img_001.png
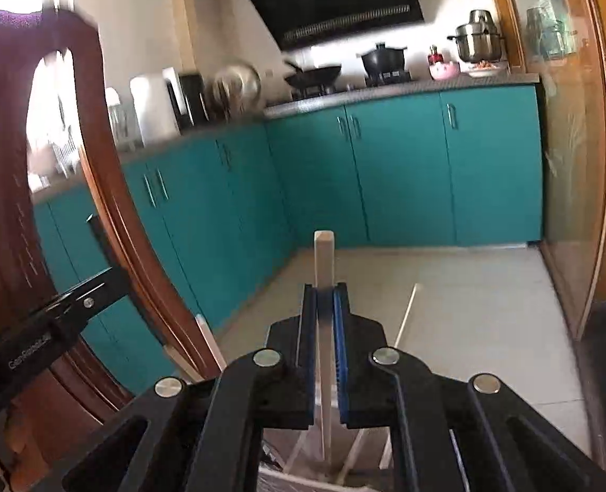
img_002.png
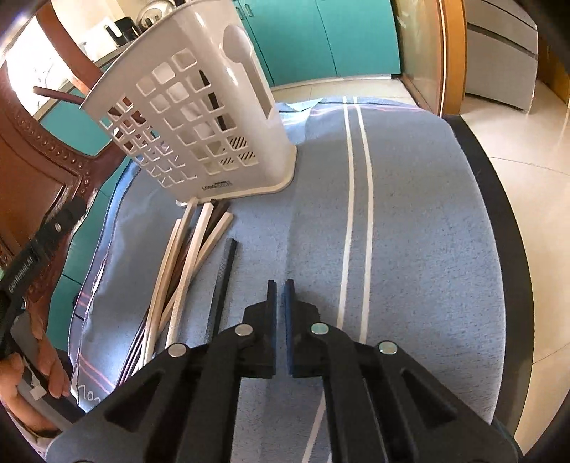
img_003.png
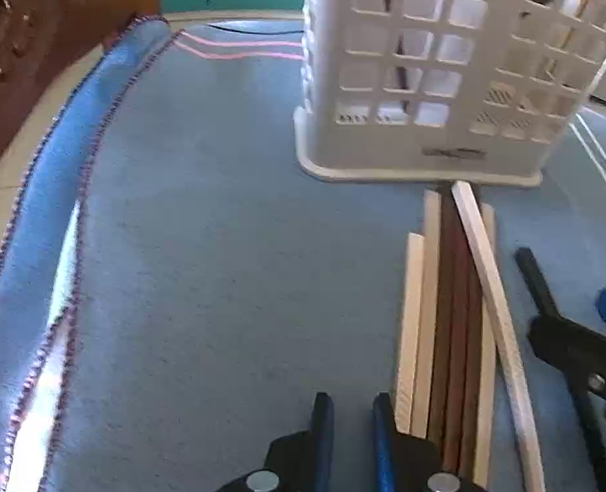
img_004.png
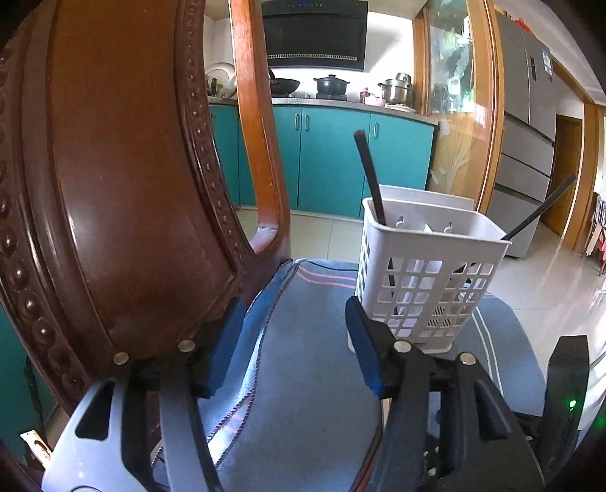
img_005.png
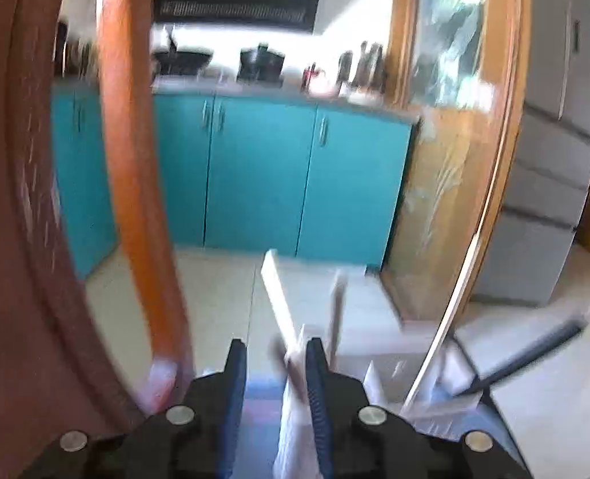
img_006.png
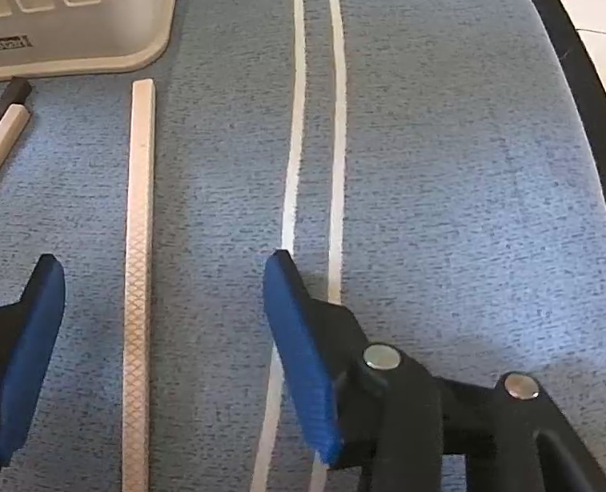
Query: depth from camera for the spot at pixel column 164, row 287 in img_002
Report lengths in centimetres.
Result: Somewhere near 15.8 centimeters.
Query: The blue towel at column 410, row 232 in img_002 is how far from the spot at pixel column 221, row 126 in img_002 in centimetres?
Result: Estimated: 14.0 centimeters.
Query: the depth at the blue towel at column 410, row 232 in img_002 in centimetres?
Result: Roughly 11.7 centimeters from the viewpoint.
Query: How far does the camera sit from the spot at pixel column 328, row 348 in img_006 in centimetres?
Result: 9.0 centimeters from the camera.
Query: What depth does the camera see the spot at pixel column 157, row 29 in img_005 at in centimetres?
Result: Approximately 156.0 centimeters.
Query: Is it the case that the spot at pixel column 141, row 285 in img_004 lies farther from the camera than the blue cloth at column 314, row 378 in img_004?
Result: No
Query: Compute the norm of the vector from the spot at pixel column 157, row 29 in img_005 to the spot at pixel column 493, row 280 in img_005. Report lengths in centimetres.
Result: Straight line: 217.8 centimeters.
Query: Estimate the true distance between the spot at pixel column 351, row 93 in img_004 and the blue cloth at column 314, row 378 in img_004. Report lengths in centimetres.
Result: It comes to 190.2 centimeters.
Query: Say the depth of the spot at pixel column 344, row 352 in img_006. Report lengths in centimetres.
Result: That's 8.9 centimeters.
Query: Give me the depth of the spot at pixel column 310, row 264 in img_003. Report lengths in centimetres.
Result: It's 15.6 centimeters away.
